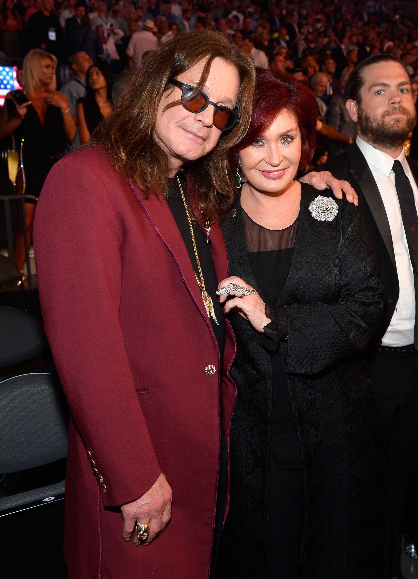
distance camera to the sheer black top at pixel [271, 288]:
146.6 centimeters
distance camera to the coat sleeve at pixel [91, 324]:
108.6 centimeters
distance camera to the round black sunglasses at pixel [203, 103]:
122.4 centimeters
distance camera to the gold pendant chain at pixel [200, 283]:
132.2 centimeters
